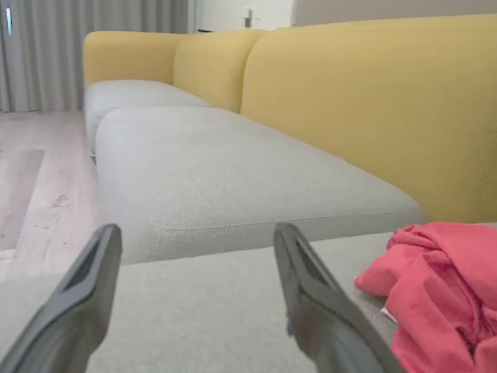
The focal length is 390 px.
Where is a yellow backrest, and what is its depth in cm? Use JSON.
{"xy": [460, 103], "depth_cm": 68.9}
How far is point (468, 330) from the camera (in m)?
0.256
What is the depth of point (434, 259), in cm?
28.0
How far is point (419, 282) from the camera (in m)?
0.264
